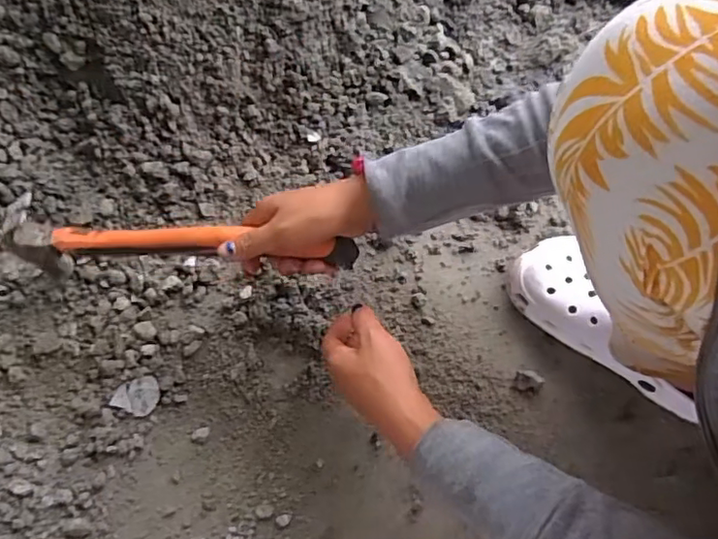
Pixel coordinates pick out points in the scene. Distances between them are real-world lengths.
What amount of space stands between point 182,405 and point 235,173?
9.53 inches

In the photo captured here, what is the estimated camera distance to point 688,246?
0.219m

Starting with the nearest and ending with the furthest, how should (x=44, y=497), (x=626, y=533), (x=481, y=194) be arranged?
(x=626, y=533)
(x=481, y=194)
(x=44, y=497)

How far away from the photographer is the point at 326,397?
1.813ft

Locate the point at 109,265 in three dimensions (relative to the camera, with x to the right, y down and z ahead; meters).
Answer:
(-0.244, -0.004, 0.569)

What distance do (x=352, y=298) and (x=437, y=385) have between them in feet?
0.387

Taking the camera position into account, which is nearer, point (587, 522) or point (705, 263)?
point (705, 263)

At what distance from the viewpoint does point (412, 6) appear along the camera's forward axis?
65.9 cm

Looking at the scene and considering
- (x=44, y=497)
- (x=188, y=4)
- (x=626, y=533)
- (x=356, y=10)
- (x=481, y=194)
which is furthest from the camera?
(x=356, y=10)

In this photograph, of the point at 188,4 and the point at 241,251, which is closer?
the point at 241,251

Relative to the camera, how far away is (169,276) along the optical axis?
1.876 ft

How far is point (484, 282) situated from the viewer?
59.0cm

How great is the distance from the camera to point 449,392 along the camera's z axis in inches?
21.70

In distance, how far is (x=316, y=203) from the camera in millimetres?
453

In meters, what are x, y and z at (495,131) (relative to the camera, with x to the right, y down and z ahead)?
(0.098, -0.099, 0.420)

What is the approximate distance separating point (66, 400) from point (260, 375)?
0.577 ft

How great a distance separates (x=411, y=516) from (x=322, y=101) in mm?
423

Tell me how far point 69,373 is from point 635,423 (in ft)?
1.722

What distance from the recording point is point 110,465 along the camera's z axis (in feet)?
1.716

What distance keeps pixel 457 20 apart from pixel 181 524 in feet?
1.976

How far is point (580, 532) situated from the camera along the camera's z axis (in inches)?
12.66

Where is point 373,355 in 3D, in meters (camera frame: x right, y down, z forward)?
(0.010, 0.062, 0.421)

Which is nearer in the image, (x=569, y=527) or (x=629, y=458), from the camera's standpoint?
(x=569, y=527)
